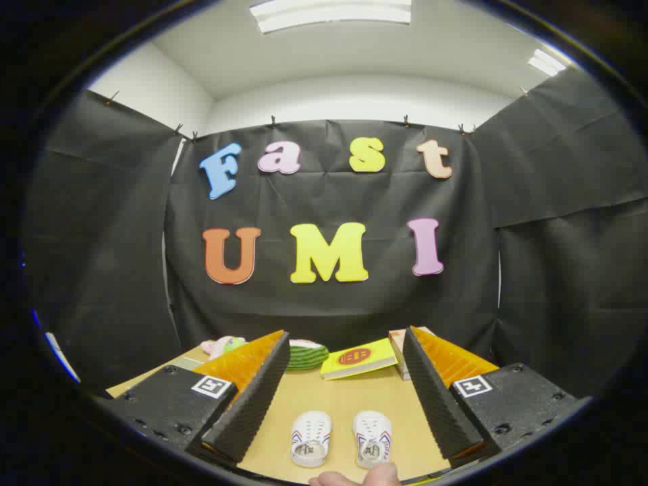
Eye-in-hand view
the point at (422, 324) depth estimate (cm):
91
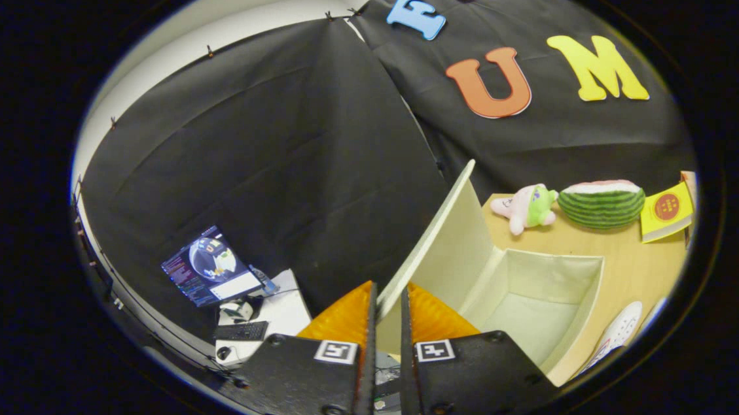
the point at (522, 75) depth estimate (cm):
42
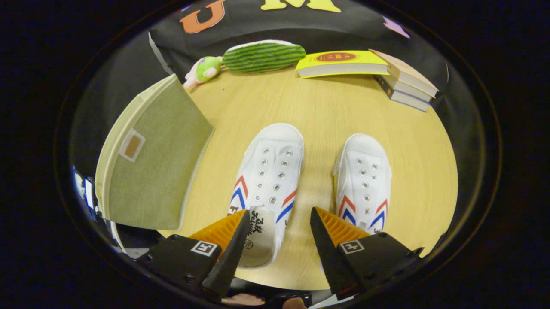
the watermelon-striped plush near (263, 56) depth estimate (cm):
32
